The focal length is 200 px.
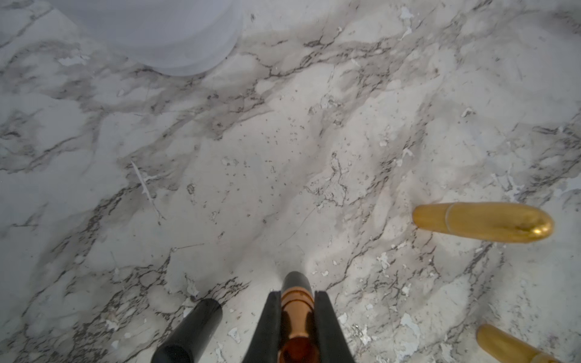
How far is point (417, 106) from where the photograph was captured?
162mm

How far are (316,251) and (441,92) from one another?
0.156m

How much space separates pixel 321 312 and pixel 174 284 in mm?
112

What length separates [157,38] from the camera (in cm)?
10.4

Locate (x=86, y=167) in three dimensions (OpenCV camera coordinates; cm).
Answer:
(-14.6, -1.2, 14.4)

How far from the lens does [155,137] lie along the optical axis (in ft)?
0.486

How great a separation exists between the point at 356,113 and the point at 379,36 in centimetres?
6.6

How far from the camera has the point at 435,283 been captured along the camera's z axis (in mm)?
150

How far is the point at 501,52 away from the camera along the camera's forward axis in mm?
171

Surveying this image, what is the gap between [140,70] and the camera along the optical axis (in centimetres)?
15.2

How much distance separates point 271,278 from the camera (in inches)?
5.64

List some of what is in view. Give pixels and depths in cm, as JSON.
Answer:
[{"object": "marble table", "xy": [283, 158], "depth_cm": 15.2}, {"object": "lipstick", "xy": [297, 309], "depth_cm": 8.4}]

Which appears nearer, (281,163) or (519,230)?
(519,230)

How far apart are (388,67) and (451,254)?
14.5 cm

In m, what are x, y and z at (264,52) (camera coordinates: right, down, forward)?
(-0.022, -0.097, 0.159)

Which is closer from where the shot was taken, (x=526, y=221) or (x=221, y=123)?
(x=526, y=221)

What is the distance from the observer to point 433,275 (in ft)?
0.493

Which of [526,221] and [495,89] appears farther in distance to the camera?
[495,89]
